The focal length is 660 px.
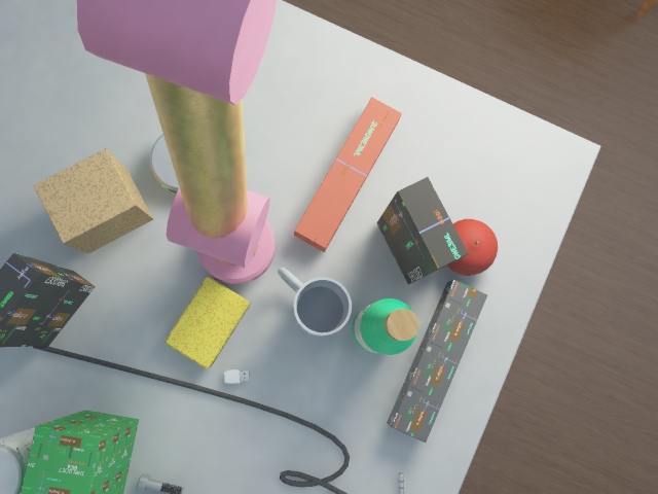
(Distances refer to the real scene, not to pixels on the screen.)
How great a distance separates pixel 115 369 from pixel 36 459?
0.582 ft

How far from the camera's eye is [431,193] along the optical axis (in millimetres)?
679

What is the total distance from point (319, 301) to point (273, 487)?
23.5 centimetres

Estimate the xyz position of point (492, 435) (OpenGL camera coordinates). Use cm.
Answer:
(42.7, -49.1, -171.5)

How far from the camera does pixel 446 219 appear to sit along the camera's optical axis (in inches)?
26.60

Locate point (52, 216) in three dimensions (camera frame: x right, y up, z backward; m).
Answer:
(-0.315, 0.035, -0.751)

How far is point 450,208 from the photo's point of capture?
2.846ft

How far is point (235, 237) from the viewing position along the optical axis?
62.1 centimetres

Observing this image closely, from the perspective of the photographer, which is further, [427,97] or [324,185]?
[427,97]

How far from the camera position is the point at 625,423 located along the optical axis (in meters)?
1.734

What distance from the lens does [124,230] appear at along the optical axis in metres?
0.824

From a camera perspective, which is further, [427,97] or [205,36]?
[427,97]

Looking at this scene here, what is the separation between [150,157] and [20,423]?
1.189 ft

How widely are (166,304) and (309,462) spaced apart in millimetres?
267

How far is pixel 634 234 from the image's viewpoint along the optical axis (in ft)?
5.929

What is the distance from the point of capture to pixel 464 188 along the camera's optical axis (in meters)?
0.872

